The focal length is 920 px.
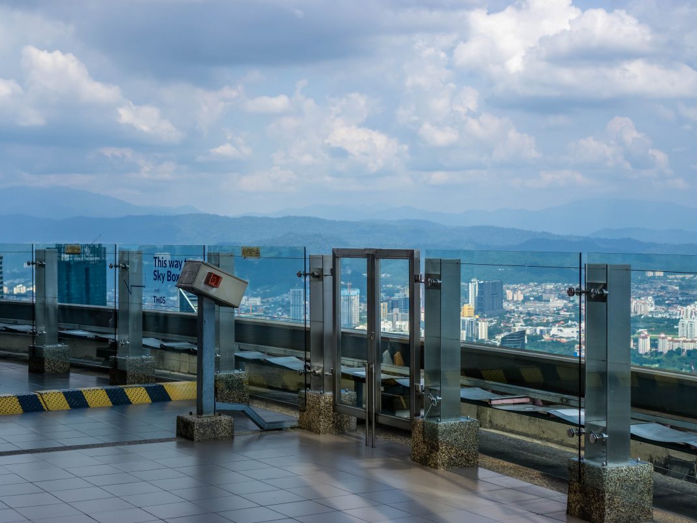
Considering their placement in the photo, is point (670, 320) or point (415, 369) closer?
point (670, 320)

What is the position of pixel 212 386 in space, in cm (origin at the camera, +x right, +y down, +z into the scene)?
(-128, 118, 865)

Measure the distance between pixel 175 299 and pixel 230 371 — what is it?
1554 millimetres

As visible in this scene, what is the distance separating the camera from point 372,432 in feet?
27.9

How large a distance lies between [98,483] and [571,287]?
3.75m

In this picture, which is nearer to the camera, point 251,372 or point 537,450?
point 537,450

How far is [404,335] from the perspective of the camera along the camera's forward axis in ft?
27.8

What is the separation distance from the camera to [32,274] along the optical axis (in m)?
13.8

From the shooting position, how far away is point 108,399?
10.5m

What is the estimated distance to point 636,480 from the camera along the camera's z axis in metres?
6.13

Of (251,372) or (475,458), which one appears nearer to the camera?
(475,458)

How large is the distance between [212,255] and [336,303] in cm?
238

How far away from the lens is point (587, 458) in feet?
20.6

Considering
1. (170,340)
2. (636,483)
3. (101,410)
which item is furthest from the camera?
(170,340)

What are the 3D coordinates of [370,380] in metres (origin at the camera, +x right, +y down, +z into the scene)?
(0.20, 1.13, 8.73)

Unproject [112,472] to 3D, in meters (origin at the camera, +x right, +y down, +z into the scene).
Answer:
(-1.84, 1.65, 7.18)

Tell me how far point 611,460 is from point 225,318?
562 cm

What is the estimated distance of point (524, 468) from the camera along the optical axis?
763 centimetres

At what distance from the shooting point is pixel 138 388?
10.8 m

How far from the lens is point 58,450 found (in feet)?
26.2

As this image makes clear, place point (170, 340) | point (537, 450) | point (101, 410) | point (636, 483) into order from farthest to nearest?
1. point (170, 340)
2. point (101, 410)
3. point (537, 450)
4. point (636, 483)

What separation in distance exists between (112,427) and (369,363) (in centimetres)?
265

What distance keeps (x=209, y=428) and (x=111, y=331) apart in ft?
15.2
